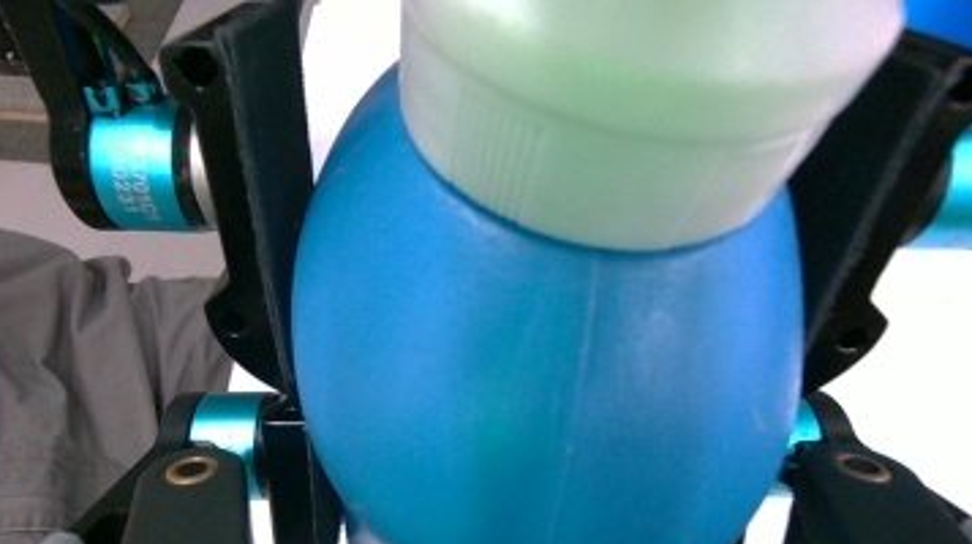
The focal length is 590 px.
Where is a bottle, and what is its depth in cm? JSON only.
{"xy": [545, 286], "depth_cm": 4.5}
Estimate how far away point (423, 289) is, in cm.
4.7
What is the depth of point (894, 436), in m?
0.31
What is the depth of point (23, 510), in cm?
28.4
